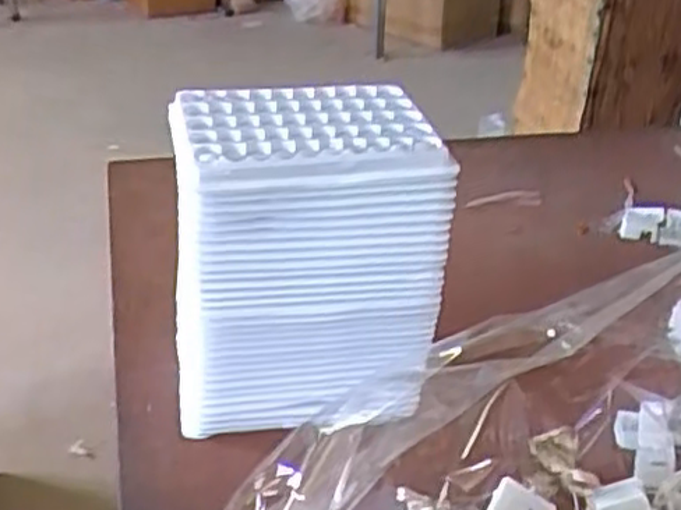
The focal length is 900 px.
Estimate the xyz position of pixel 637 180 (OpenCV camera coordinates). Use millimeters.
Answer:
(253, -64, 780)

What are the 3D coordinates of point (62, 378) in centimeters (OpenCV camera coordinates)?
(-51.7, 22.9, 165.4)

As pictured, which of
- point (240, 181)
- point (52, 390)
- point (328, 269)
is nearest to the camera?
point (240, 181)

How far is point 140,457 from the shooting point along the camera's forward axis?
0.47 m

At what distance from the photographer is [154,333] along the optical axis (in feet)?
1.83

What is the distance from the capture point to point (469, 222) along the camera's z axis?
712 millimetres

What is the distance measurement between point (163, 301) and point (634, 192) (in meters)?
0.41

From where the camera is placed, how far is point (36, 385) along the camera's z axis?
1.63 meters

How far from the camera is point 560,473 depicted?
0.42m

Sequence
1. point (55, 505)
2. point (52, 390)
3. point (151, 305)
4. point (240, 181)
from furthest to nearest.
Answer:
point (52, 390) → point (55, 505) → point (151, 305) → point (240, 181)

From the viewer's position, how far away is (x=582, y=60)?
1.38 meters

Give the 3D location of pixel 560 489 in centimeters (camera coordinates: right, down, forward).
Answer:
(10.4, 11.1, 42.9)

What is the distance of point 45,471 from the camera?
1.46m

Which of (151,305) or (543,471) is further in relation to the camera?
(151,305)

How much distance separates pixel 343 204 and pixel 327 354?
0.09m

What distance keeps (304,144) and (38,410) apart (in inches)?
51.83

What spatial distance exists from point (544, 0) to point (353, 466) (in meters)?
1.14

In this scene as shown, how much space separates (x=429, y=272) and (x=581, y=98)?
3.518 feet

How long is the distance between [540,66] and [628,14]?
22.5 centimetres

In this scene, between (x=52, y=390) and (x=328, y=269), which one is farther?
(x=52, y=390)

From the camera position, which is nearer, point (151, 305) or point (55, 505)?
point (151, 305)

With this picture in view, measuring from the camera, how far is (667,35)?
1354 mm

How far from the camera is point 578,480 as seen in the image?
0.42 m
